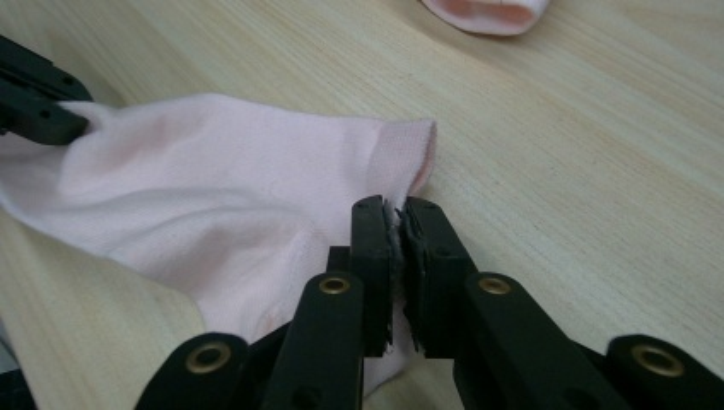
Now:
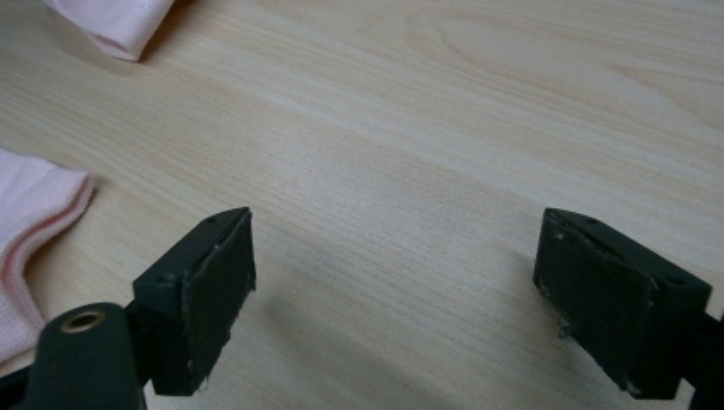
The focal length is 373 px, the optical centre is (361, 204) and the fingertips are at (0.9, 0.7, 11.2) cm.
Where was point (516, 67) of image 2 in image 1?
out of view
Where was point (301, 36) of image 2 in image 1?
[695, 76]
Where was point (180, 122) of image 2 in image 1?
[543, 160]
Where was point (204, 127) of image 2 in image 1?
[576, 177]
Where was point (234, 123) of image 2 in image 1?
[618, 183]
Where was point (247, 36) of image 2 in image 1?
[615, 58]
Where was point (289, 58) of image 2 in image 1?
[681, 106]
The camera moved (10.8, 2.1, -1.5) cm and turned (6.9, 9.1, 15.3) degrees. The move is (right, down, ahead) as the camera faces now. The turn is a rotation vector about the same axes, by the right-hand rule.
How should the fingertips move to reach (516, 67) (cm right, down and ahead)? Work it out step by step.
Match in image 1: out of view, so can't triangulate
Estimated depth ≈ 14.5 cm
Right of the camera = (x - centre x) * depth / focal length = (516 - 361) * 14.5 / 373 = 6.0 cm
Down from the camera = (y - centre y) * depth / focal length = (67 - 204) * 14.5 / 373 = -5.3 cm
From the fingertips = (right, down, depth) - fingertips = (6.0, -5.3, 14.5) - (0.9, 0.7, 11.2) = (5.1, -6.0, 3.3) cm
Would closing now pinch that exact spot? no
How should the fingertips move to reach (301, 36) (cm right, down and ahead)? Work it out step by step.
Match in image 1: (695, 76)
Lens distortion: small
Without the rotation = (695, 76) rotated by (-6.9, -9.1, -15.3) degrees = (559, 71)
Disparity in x = 559 - 301 = 258 px
Pixels from centre = 559 - 361 = 198 px
Depth = (focal length * move right - pixels from centre * move ahead) / disparity = (373 * 10.8 - 198 * (-1.5)) / 258 = (4028.4 - (-297)) / 258 = 4325.4 / 258 = 16.8 cm
Right of the camera = (x - centre x) * depth / focal length = (301 - 361) * 16.8 / 373 = -2.7 cm
Down from the camera = (y - centre y) * depth / focal length = (36 - 204) * 16.8 / 373 = -7.6 cm
From the fingertips = (right, down, depth) - fingertips = (-2.7, -7.6, 16.8) - (0.9, 0.7, 11.2) = (-3.6, -8.3, 5.6) cm
Would closing now pinch that exact spot? no
